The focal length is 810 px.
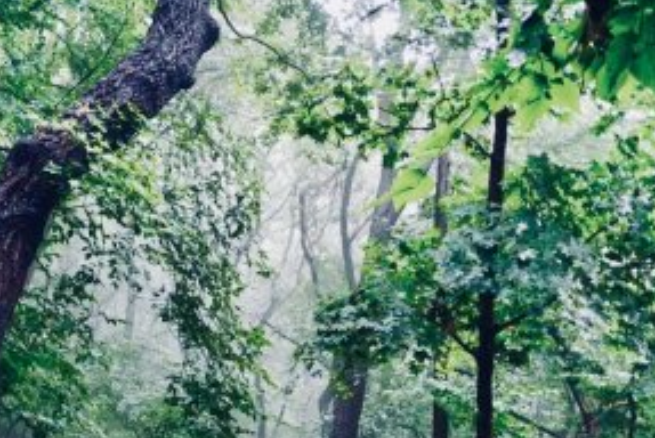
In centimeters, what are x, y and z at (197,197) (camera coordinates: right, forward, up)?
(-106, 648, 18)

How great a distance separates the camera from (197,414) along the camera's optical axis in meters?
6.32

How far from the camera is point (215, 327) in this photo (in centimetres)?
635

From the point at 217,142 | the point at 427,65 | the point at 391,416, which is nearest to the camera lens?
the point at 427,65

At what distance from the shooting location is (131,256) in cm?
628

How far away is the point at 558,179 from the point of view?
4.10 metres

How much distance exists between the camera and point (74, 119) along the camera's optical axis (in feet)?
17.1

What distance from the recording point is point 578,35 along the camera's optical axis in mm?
1733

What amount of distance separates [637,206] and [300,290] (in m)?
20.5

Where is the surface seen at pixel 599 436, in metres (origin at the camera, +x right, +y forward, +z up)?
(2.72, 8.66, -2.21)

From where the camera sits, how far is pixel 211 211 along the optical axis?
21.4 feet

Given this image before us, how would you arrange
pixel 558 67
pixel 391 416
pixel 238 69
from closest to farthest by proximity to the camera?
pixel 558 67, pixel 238 69, pixel 391 416

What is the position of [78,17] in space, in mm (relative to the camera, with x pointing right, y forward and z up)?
(-2819, 8873, 2288)

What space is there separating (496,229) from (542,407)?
12.0m

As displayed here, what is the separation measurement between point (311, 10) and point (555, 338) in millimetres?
7555

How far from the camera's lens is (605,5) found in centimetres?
155

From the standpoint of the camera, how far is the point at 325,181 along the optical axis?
72.8 ft

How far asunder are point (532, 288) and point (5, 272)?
3.07 meters

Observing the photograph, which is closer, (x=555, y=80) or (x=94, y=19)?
(x=555, y=80)

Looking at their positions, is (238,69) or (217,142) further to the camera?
(238,69)

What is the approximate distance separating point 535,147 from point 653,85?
14.1 metres

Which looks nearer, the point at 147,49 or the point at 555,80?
the point at 555,80

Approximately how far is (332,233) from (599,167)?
27.7 m
